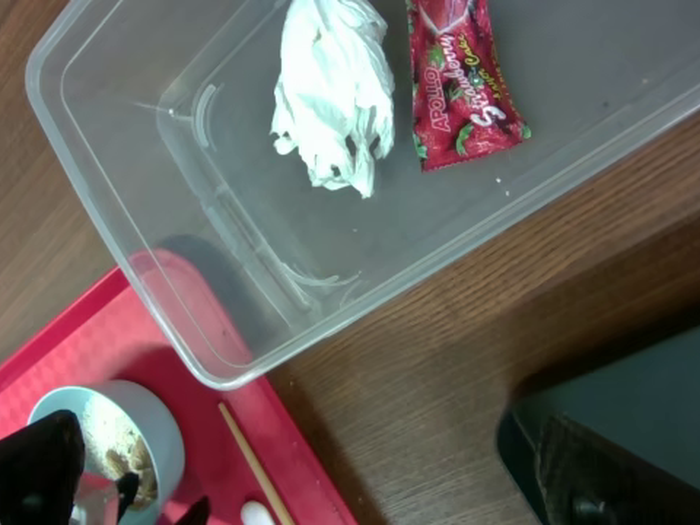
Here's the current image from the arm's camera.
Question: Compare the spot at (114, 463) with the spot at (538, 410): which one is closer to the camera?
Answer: the spot at (538, 410)

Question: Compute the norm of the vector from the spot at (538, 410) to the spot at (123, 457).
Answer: about 28.4cm

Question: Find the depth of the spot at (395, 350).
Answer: about 28.6cm

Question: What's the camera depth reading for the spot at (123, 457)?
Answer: about 33.3cm

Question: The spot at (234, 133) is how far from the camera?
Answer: about 29.1cm

